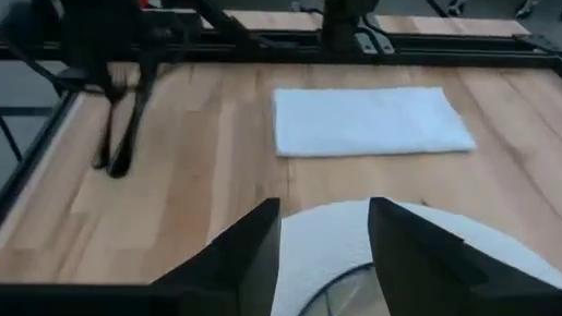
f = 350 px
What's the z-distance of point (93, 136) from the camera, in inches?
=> 16.0
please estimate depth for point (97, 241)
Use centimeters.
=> 31.4
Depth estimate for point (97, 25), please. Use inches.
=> 12.6
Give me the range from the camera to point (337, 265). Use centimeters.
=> 30.6
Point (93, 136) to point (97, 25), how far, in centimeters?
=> 13.7
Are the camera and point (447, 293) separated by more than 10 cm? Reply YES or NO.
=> NO
